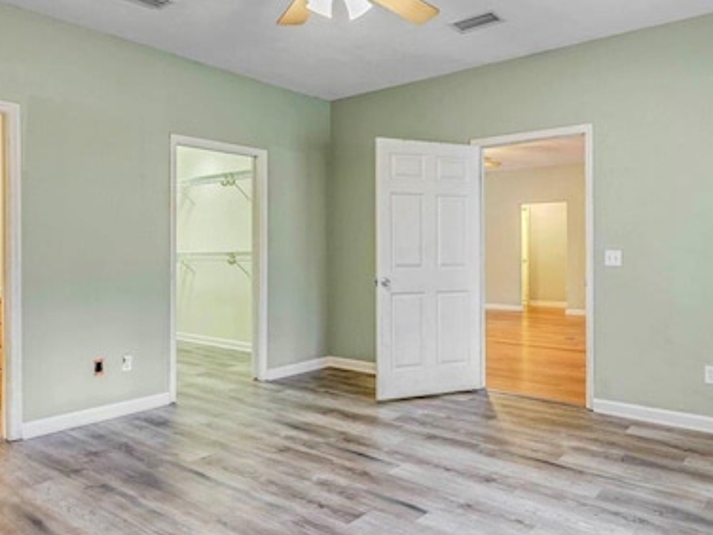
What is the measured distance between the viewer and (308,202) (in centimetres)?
571

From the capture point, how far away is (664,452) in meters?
3.21

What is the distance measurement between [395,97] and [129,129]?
2361 mm

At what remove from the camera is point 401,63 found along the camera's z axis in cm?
467

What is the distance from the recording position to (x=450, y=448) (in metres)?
3.44

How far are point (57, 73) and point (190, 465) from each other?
8.98ft

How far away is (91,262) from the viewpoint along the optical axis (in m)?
4.15

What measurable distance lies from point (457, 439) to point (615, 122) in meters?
2.53

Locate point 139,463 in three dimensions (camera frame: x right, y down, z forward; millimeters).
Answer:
(-1224, 1122, 3385)

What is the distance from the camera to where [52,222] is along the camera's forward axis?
3.96 m

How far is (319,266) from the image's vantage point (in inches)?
230

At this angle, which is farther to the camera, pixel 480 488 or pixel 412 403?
pixel 412 403

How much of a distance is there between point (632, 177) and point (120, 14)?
3.69 m

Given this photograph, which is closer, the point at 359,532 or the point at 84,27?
the point at 359,532

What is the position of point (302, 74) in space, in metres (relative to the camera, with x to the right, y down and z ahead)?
(-0.46, -1.72, 5.00)

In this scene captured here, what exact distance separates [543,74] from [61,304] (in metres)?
3.91

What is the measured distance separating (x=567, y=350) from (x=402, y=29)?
13.9 feet

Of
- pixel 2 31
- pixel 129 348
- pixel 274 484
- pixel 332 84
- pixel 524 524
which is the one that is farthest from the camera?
pixel 332 84

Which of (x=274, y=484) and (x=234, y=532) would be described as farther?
(x=274, y=484)

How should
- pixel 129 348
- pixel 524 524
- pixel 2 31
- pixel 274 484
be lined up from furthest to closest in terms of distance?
pixel 129 348, pixel 2 31, pixel 274 484, pixel 524 524

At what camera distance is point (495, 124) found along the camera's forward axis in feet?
15.1

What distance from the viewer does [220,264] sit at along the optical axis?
23.5 feet

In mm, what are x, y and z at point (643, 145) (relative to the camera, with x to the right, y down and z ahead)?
(2065, -876, 3788)
